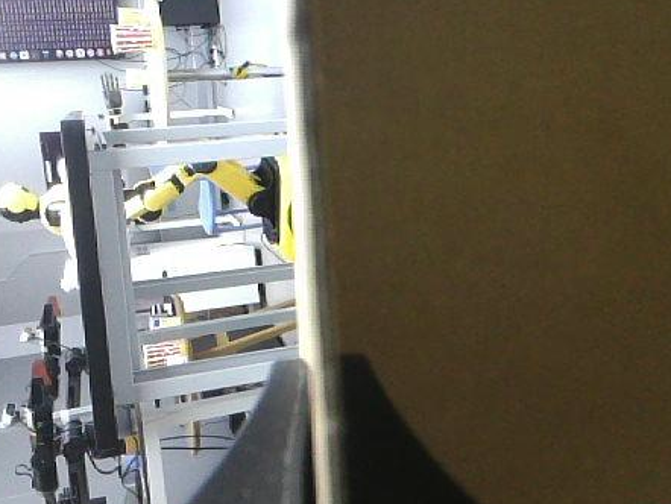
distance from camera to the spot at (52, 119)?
Roughly 4.860 m.
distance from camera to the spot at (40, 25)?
Roughly 4.705 m.
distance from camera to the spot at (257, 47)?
Roughly 4.781 m.
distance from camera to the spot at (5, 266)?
Roughly 4.963 m.
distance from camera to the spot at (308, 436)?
Roughly 0.096 m.
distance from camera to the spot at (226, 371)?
Roughly 1.601 m.
